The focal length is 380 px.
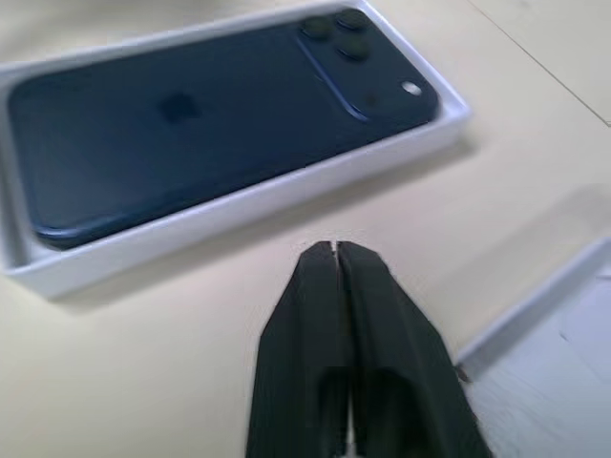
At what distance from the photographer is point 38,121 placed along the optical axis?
5.52 inches

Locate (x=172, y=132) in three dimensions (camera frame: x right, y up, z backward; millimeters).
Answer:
(-49, 37, -142)

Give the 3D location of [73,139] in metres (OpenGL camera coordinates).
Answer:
(-0.083, 0.033, -0.137)

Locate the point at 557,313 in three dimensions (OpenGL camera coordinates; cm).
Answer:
(9.0, -3.0, -13.1)

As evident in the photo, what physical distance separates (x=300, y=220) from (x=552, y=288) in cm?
9.6

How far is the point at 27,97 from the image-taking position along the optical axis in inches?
5.72

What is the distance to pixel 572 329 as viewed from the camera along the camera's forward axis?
0.13 m

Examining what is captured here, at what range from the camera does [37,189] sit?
12.5 centimetres

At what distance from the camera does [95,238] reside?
0.12 metres

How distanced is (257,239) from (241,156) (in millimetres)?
31

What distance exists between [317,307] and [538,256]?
0.380 feet

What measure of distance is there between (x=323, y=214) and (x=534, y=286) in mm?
82

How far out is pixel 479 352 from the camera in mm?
123

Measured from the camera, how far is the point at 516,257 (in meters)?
0.14

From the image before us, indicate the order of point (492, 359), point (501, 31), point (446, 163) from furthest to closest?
point (501, 31) > point (446, 163) > point (492, 359)

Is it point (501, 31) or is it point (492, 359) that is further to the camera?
point (501, 31)

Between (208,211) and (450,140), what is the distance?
0.11 meters

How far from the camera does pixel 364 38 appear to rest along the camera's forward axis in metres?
0.18

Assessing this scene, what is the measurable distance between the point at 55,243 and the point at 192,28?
125mm

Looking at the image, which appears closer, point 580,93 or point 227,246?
point 227,246

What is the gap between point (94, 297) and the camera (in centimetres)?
12.4

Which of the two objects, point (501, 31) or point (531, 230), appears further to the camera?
point (501, 31)

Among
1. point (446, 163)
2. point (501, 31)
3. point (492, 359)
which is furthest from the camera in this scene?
point (501, 31)
